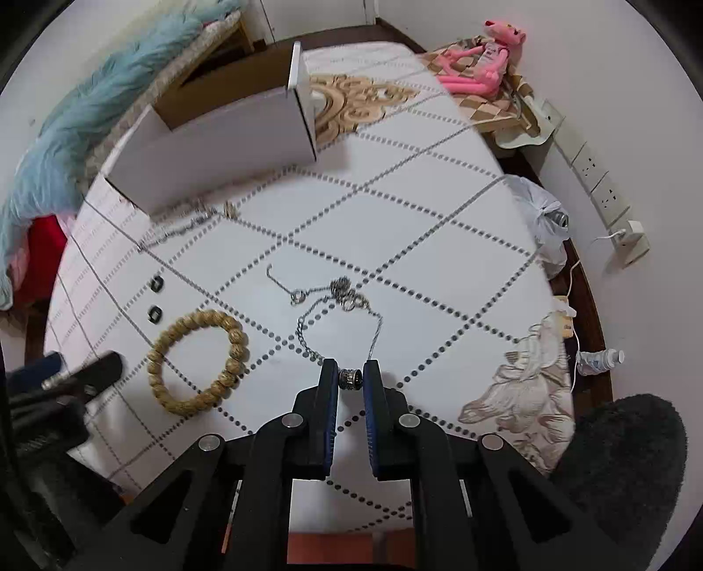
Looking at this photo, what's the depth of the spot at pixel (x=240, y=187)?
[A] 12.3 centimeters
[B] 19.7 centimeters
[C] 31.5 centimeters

B

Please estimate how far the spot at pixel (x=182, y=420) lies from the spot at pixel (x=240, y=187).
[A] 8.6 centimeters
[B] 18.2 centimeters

B

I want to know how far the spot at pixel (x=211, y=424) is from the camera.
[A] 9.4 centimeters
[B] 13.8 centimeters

B

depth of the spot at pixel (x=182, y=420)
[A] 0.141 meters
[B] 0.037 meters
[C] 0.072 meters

A

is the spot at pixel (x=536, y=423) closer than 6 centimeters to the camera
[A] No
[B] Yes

A

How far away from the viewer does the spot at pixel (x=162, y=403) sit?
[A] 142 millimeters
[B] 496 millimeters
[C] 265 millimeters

A

